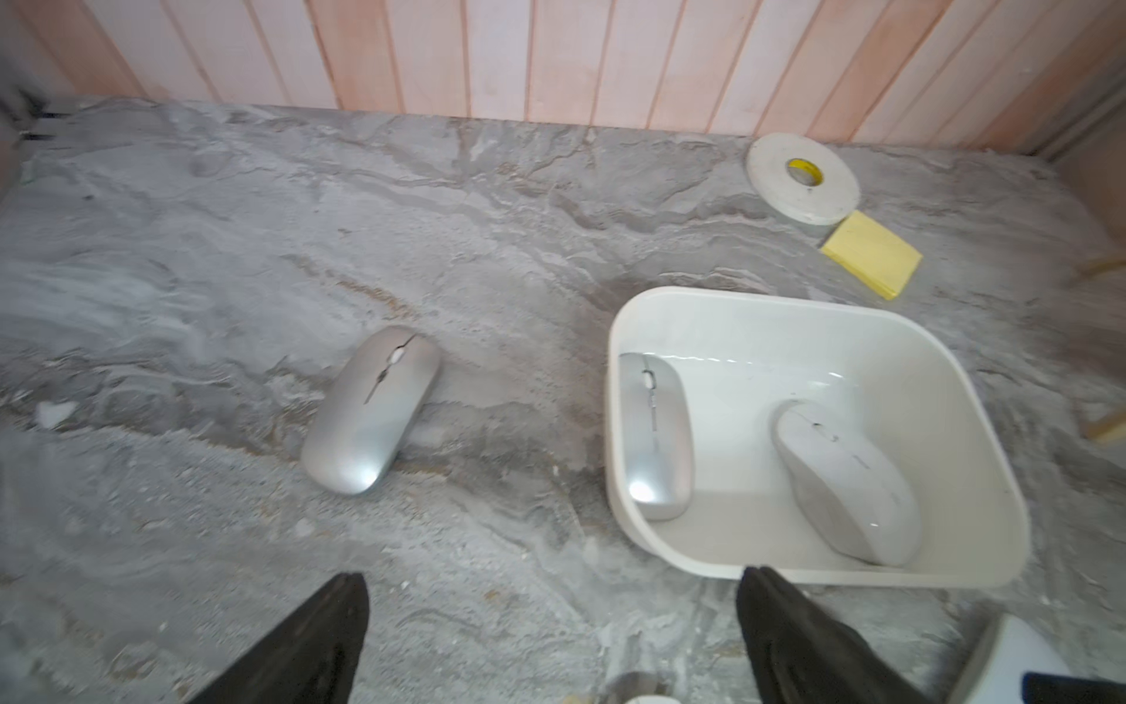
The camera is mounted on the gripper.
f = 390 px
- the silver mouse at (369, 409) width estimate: 56 millimetres.
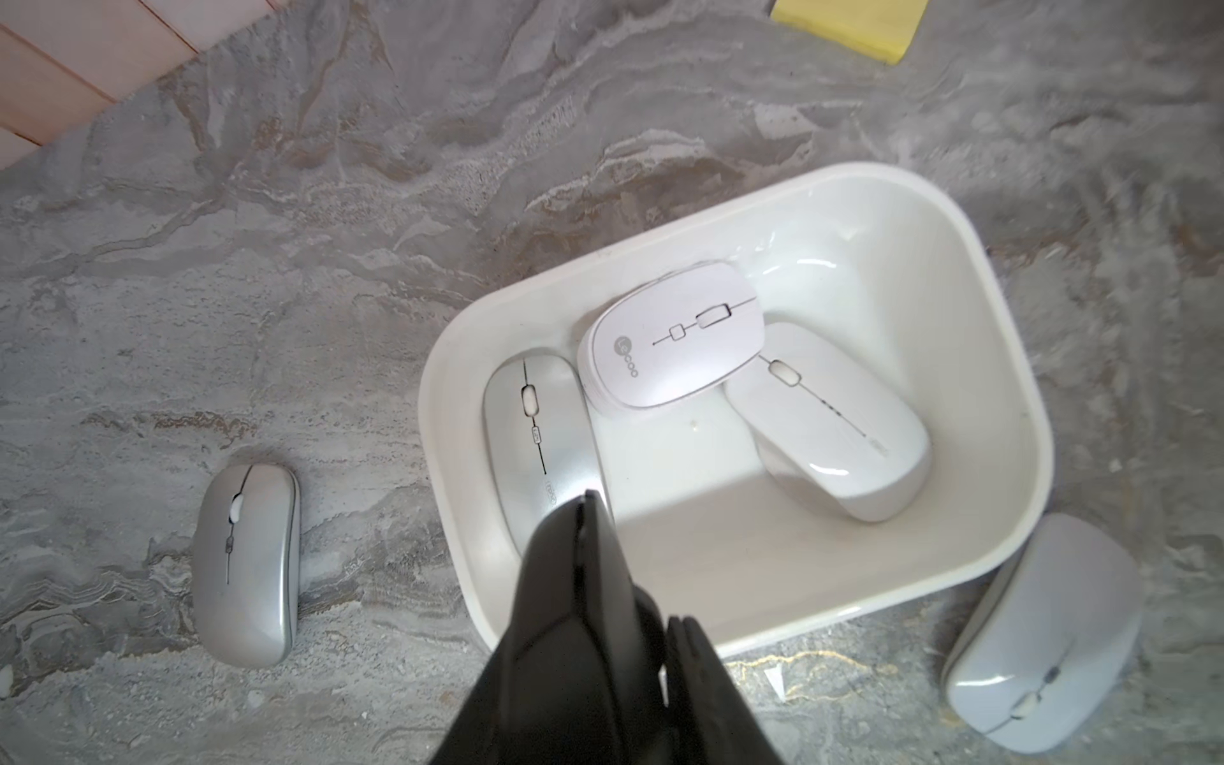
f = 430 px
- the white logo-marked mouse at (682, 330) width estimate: 56 millimetres.
